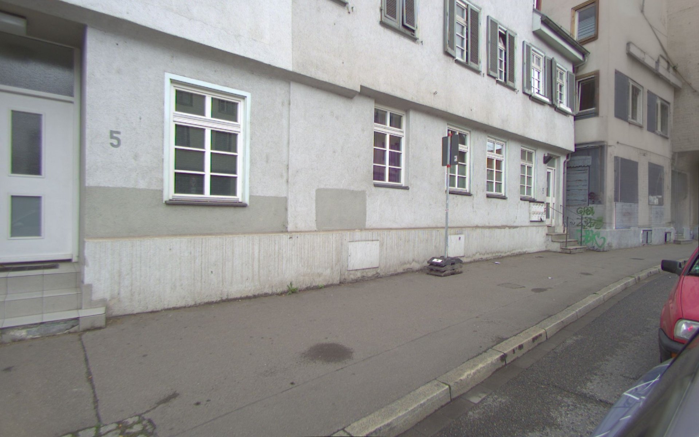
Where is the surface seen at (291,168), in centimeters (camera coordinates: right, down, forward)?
(-92, -76, 623)

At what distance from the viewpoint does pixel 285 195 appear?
243 inches

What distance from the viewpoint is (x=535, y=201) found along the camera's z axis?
39.8 feet

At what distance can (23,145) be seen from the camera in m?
5.75

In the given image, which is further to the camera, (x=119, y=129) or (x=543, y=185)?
(x=543, y=185)

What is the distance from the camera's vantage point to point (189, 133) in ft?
17.3

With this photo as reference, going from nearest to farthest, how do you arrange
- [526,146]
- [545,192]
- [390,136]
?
1. [390,136]
2. [526,146]
3. [545,192]

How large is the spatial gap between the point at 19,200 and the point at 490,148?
10.7m

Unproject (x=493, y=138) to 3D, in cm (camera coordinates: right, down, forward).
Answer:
(438, -215, 1068)

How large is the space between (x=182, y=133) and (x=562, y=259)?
10.2 meters

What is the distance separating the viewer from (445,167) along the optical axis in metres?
8.01

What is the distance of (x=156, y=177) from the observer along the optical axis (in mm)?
4945

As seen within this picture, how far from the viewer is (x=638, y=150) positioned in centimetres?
1423

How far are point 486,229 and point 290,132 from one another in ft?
21.5

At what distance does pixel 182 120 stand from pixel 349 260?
3688 millimetres

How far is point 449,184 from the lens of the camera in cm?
937

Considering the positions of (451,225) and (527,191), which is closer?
(451,225)

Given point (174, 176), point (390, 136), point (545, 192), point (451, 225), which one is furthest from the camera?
point (545, 192)

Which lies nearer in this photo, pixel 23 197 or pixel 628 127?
pixel 23 197

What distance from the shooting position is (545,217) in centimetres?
1333

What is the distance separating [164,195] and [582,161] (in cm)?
1484

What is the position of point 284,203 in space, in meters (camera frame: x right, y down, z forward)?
(-1.02, -0.19, 6.17)

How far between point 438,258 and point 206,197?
16.0 ft
